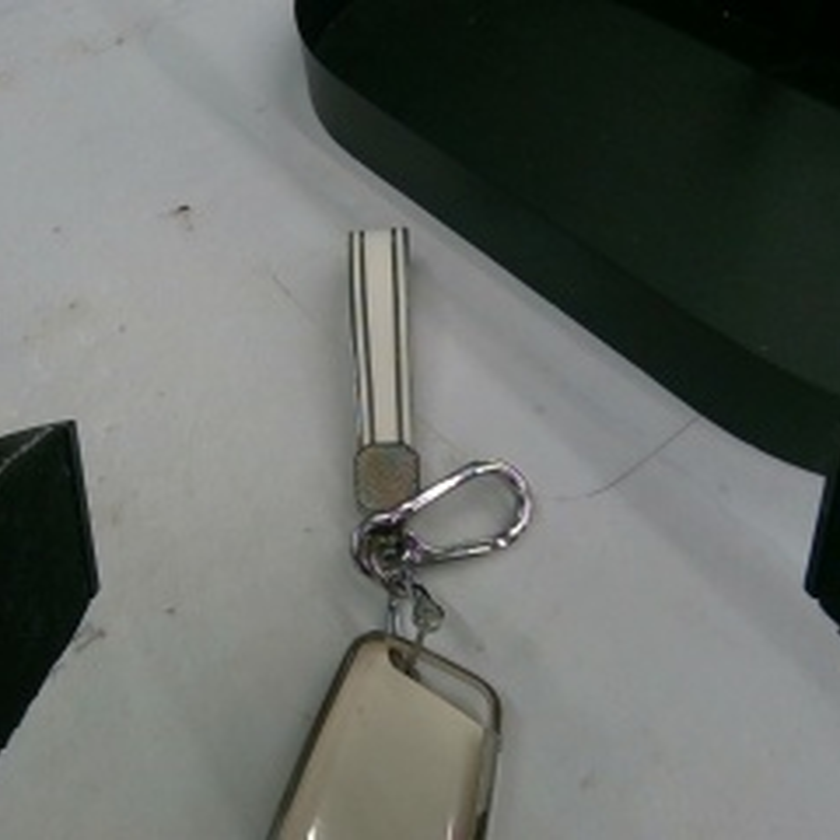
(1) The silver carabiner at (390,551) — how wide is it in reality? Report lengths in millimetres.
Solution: About 19 millimetres across.
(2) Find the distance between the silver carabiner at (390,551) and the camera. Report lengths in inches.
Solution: Roughly 7.3 inches.
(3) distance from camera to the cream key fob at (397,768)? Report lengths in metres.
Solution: Maybe 0.160 metres.
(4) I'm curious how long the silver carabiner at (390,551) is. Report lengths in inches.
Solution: It's 1.8 inches long.
